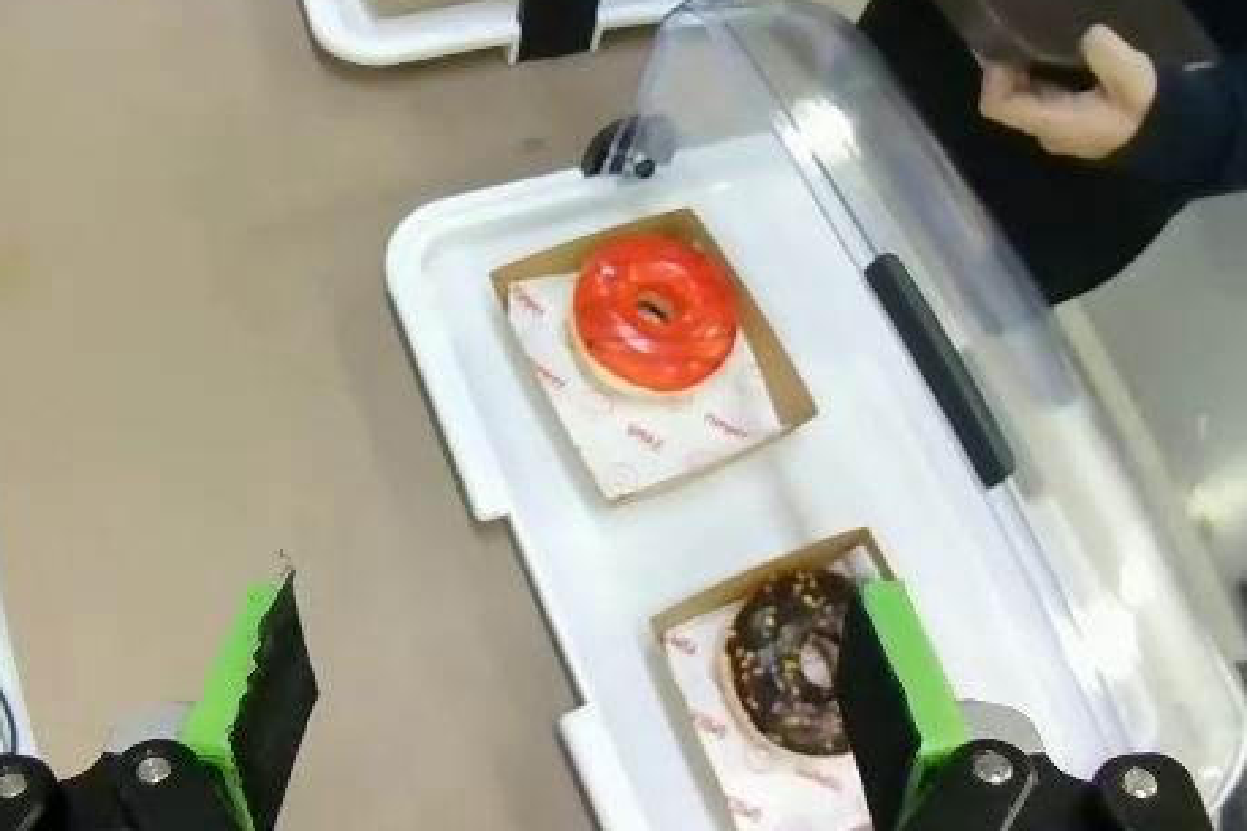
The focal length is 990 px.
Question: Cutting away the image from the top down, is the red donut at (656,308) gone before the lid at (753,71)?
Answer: No

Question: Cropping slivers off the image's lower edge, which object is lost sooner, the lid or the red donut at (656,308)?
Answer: The red donut

